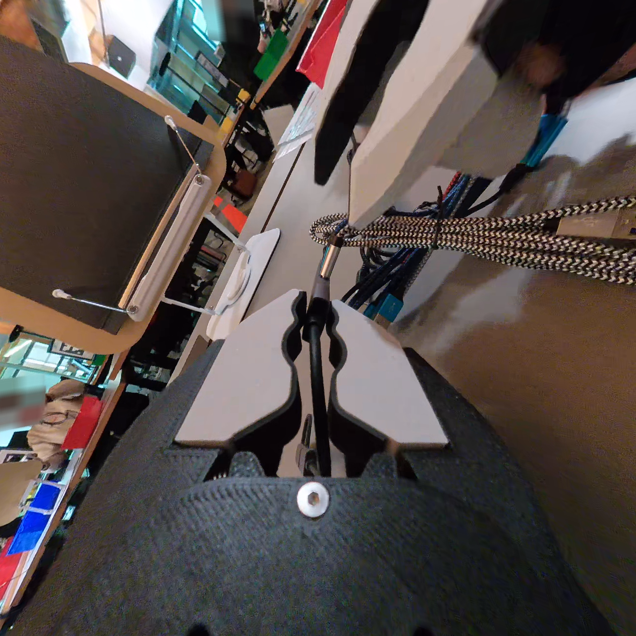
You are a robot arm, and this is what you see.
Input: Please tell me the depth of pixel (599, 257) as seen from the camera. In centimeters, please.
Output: approximately 10.2 cm
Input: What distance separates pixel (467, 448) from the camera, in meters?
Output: approximately 0.062 m
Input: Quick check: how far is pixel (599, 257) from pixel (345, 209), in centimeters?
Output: approximately 25.4 cm
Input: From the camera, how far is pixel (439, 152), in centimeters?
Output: approximately 8.2 cm
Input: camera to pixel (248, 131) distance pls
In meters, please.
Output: approximately 4.184 m
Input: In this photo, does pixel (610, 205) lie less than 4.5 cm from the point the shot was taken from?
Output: nope
